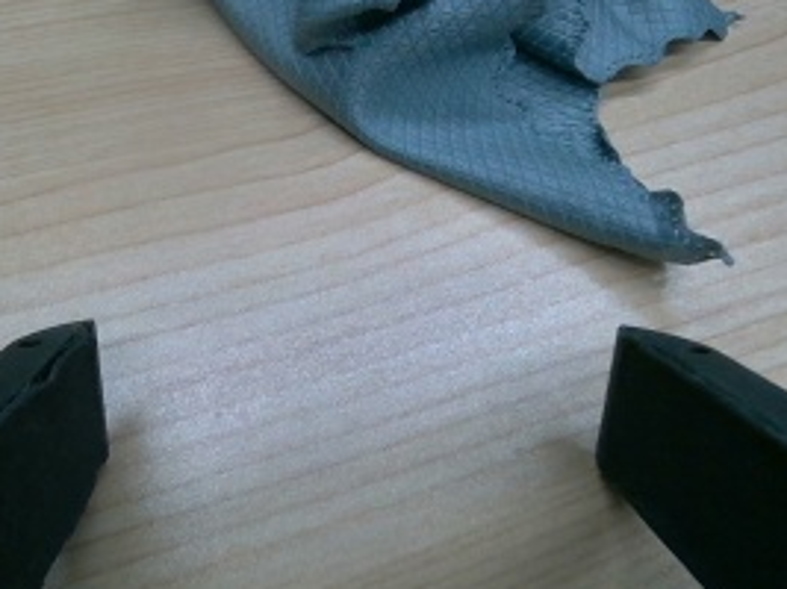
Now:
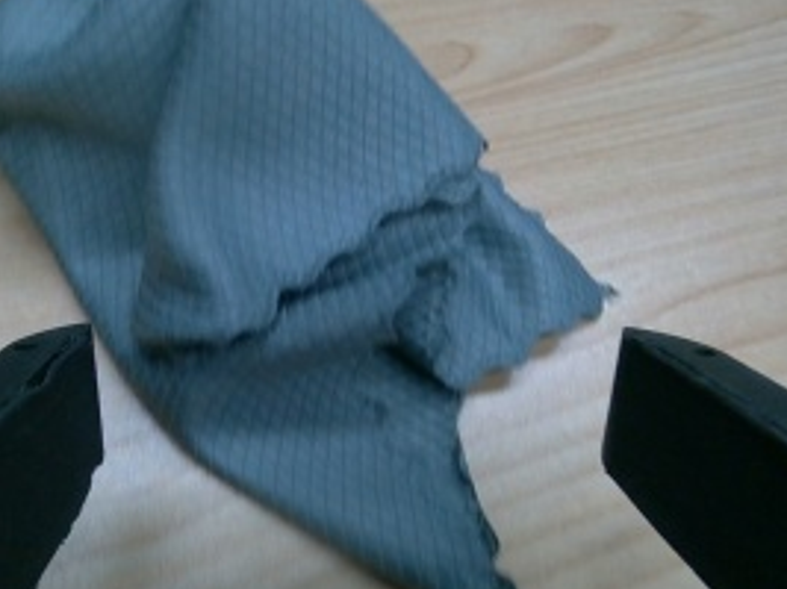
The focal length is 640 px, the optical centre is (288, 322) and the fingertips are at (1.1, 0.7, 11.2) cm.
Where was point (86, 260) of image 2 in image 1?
out of view
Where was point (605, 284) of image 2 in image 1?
[729, 11]
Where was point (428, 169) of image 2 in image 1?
out of view
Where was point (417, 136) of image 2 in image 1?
out of view
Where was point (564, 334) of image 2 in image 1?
[693, 51]
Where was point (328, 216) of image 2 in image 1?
out of view
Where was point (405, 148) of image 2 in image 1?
out of view
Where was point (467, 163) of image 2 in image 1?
out of view
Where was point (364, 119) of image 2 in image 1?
out of view
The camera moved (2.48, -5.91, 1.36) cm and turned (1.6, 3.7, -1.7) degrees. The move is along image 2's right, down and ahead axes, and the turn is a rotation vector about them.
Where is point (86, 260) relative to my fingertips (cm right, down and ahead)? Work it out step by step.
In image 1: out of view, so can't triangulate
Depth by eye ≈ 13.5 cm
Right of the camera = (x - centre x) · depth / focal length = (86 - 288) · 13.5 / 640 = -4.3 cm
Down from the camera = (y - centre y) · depth / focal length = (260 - 322) · 13.5 / 640 = -1.3 cm
Offset = (right, down, depth) - fingertips = (-4.3, -1.3, 13.5) - (1.1, 0.7, 11.2) = (-5.4, -2.0, 2.3) cm
Between the fingers? no
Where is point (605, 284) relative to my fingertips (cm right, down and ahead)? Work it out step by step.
In image 1: (729, 11)
Lens distortion: small
With the camera's turn undone = (729, 11) rotated by (-1.6, -3.7, 1.7) degrees = (674, 57)
Parallax in y = 57 - 284 = -227 px
Pixels from centre = 57 - 322 = -265 px
Depth = (focal length · move down - pixels from centre · move ahead) / parallax = (640 · (-5.91) - (-265) · 1.36) / (-227) = (-3782.4 - (-360.4)) / (-227) = -3422 / (-227) = 15.1 cm
Right of the camera = (x - centre x) · depth / focal length = (605 - 288) · 15.1 / 640 = 7.5 cm
Down from the camera = (y - centre y) · depth / focal length = (284 - 322) · 15.1 / 640 = -0.9 cm
Offset = (right, down, depth) - fingertips = (7.5, -0.9, 15.1) - (1.1, 0.7, 11.2) = (6.4, -1.6, 3.9) cm
Between the fingers? no
